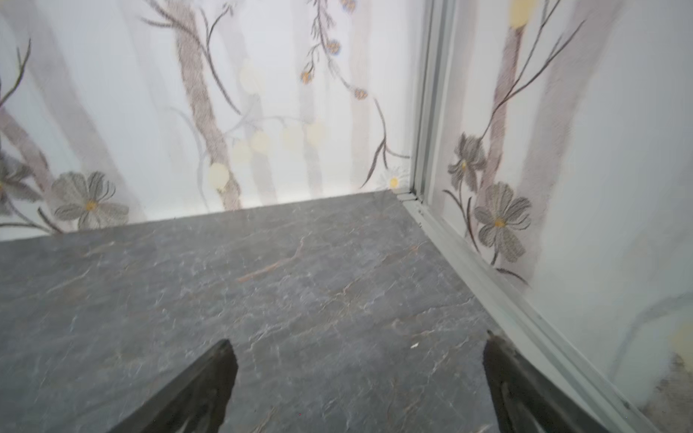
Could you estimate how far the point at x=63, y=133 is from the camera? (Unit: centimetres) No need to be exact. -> Approx. 40 centimeters.
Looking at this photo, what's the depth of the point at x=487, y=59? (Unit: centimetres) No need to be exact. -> Approx. 34 centimeters.
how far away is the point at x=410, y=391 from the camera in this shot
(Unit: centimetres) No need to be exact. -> Approx. 21 centimeters.
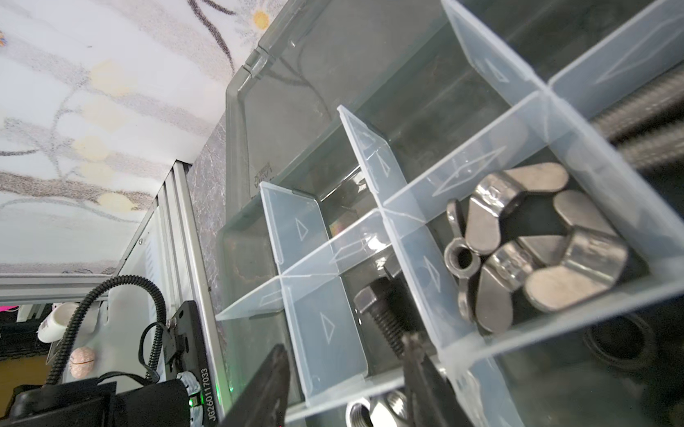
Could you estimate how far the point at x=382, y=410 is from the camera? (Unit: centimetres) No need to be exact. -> Approx. 15 centimeters.
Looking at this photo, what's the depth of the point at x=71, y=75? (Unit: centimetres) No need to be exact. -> Approx. 31 centimeters.
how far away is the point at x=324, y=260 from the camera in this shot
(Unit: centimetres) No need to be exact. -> Approx. 16 centimeters.
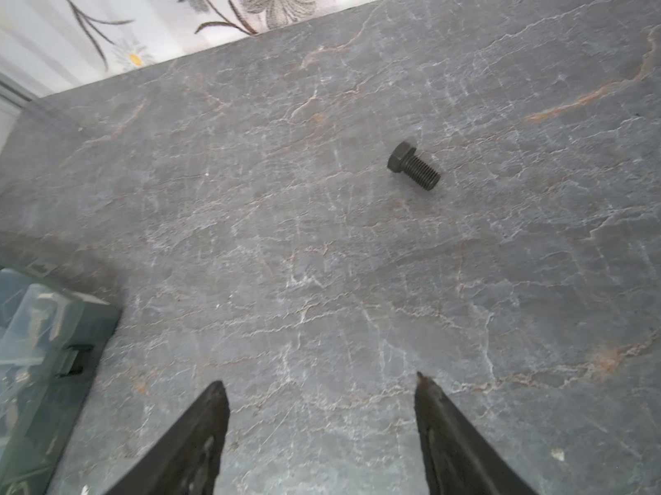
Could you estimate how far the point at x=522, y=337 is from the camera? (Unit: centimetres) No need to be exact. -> Approx. 19 centimeters.
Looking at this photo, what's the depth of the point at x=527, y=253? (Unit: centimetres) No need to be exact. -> Approx. 20 centimeters.
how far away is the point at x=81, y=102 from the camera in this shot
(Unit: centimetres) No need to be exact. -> Approx. 46 centimeters.
